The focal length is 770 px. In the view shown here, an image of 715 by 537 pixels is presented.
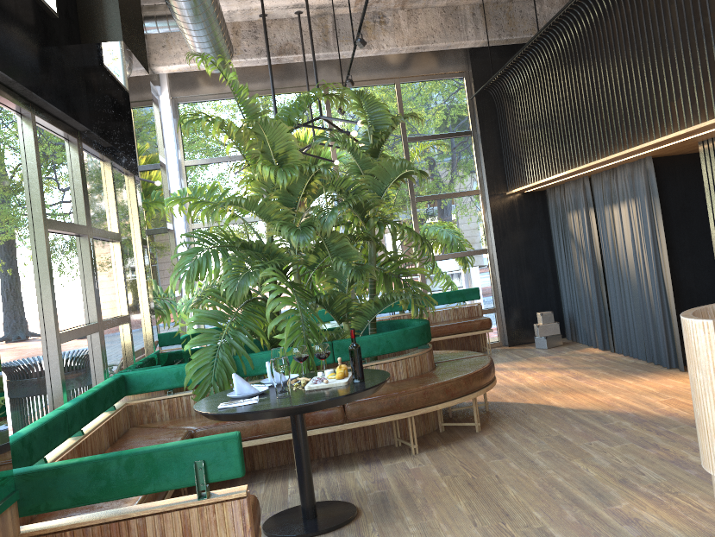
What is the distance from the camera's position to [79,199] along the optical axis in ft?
18.9

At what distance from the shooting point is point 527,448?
5214 mm

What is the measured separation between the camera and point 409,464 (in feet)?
17.4

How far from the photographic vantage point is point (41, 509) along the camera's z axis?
9.58 feet

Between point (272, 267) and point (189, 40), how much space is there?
237 centimetres

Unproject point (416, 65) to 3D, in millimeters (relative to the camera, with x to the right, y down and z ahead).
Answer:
(782, -2745, 10186)

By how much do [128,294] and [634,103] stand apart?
14.0 feet

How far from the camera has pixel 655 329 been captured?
23.9 ft

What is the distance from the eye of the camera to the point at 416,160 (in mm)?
10288

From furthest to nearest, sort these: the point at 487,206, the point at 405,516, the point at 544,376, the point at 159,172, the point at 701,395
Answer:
the point at 487,206, the point at 544,376, the point at 159,172, the point at 405,516, the point at 701,395

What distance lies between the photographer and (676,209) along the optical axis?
281 inches

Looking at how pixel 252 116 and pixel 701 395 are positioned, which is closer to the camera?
pixel 701 395

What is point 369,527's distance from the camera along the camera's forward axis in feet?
13.8

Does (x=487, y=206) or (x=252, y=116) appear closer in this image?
(x=252, y=116)

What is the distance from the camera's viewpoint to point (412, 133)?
1029 cm

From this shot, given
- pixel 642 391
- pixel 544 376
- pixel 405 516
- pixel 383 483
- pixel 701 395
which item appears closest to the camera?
pixel 701 395

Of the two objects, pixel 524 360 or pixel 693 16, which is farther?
pixel 524 360

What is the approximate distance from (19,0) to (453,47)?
244 inches

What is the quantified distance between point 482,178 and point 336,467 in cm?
574

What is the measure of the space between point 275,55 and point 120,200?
13.4 ft

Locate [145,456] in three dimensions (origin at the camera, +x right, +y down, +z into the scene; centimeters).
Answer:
(-77, 68, 295)

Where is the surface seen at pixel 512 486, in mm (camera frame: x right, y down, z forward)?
(909, 1268, 4482)

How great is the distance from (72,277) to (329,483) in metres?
2.24
